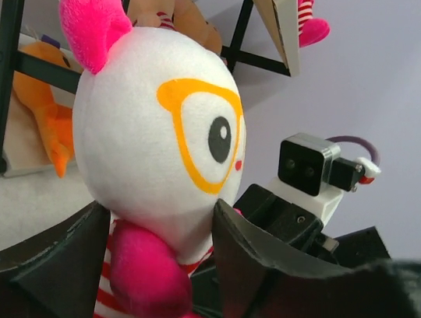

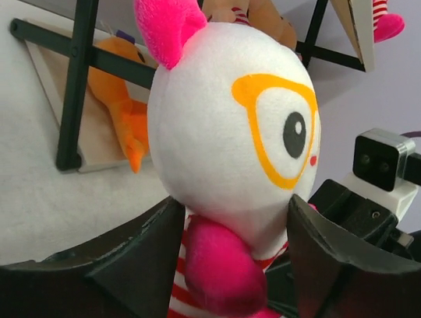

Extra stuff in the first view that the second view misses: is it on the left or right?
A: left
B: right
B
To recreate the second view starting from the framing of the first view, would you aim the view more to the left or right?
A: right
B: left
B
